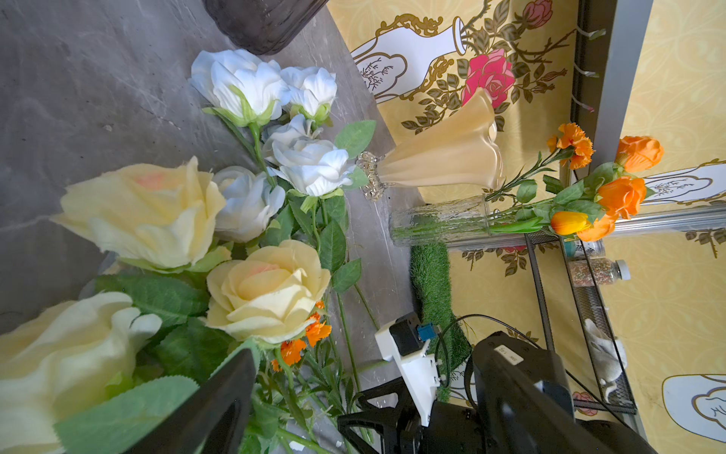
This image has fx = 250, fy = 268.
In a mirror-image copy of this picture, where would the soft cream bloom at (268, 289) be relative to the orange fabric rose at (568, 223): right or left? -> Right.
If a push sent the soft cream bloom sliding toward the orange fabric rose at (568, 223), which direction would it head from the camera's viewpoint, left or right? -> Right.
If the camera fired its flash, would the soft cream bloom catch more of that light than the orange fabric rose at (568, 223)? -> Yes.
